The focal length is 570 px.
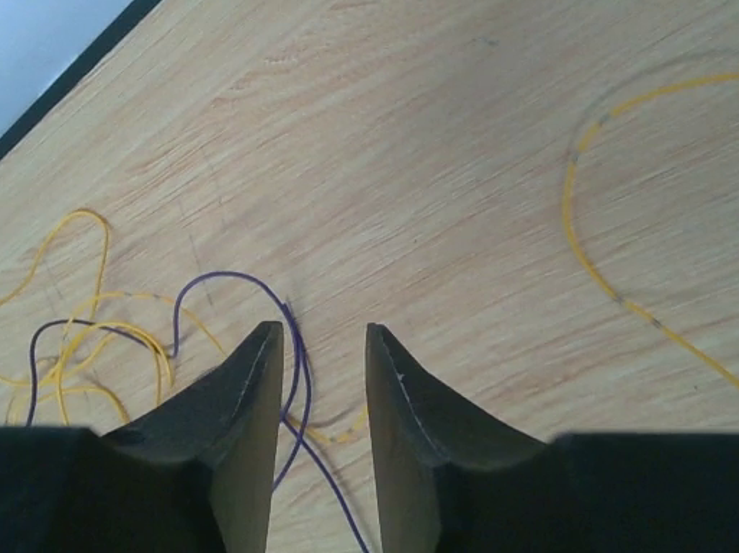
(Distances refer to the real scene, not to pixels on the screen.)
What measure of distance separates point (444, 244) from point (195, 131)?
0.451ft

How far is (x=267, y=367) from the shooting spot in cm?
11.0

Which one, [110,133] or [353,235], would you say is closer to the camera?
[353,235]

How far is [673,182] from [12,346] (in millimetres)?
345

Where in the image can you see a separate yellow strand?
(568, 208)

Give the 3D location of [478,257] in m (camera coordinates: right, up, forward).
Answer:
(0.037, 0.007, 0.196)

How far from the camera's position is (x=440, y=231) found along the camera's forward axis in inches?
8.00

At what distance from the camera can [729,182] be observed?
0.163 meters

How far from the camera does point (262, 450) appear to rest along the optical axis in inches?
4.11

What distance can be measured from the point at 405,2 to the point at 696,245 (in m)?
0.134

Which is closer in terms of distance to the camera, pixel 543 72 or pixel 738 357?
pixel 738 357

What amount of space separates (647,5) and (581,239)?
0.075m

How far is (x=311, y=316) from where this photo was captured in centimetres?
22.6

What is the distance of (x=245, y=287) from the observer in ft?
0.798

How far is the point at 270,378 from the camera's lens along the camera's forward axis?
0.373 ft

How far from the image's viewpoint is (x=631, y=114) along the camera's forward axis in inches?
6.94

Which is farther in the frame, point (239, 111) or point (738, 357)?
point (239, 111)

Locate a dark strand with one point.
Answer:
(229, 275)

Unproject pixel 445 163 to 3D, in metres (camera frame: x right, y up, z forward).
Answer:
(0.027, 0.041, 0.204)
